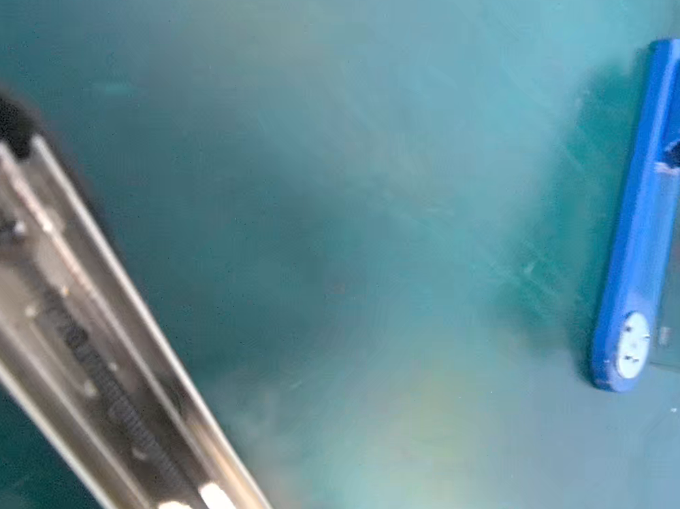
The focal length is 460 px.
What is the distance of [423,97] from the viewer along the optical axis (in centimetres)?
14.2

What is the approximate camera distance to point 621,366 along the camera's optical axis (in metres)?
0.21

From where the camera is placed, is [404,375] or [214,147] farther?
[404,375]

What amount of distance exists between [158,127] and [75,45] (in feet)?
0.07

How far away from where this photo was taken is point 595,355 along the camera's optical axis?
20.4 centimetres

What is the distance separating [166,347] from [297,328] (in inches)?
1.36

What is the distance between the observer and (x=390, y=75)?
13.4 centimetres

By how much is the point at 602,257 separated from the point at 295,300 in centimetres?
15.7

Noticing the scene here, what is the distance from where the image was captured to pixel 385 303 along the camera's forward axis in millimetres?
138

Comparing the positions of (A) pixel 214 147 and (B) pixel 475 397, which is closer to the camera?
(A) pixel 214 147

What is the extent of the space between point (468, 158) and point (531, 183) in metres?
0.04

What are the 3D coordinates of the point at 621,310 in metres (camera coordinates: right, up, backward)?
(0.120, -0.023, -0.204)

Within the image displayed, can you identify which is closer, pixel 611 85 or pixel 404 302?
pixel 404 302

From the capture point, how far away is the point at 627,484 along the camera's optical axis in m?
0.24

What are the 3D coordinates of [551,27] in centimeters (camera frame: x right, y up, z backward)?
(7.8, 7.8, -17.8)

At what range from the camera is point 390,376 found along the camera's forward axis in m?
0.14

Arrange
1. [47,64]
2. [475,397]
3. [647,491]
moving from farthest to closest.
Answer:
[647,491] > [475,397] > [47,64]

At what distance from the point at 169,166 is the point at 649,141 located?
0.676 feet

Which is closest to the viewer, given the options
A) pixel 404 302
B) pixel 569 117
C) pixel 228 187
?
pixel 228 187

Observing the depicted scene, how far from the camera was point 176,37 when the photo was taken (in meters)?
0.10

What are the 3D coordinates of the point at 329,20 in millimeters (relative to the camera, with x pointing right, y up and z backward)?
(-3, 57, -121)

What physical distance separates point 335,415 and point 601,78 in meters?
0.17

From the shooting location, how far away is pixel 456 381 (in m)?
0.16
